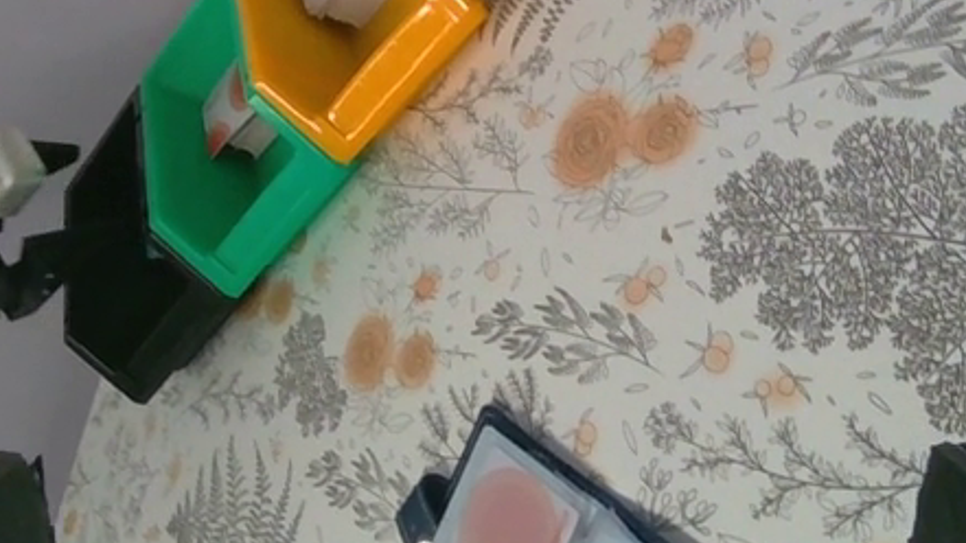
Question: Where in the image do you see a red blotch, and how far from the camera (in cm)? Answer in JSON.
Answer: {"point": [509, 524], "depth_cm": 38}

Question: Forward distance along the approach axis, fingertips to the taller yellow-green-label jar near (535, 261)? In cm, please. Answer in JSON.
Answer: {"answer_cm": null}

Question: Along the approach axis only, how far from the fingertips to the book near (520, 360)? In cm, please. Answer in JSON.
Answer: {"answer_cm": null}

